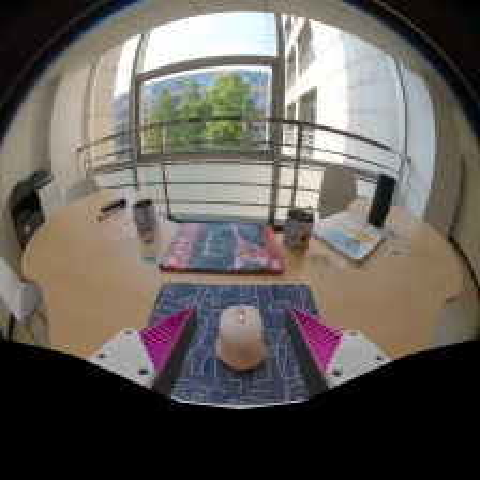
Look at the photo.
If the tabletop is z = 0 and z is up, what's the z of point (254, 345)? 3.8 cm
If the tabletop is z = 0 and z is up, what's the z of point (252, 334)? 4.4 cm
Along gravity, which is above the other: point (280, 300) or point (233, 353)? point (233, 353)
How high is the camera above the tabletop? 28.5 cm
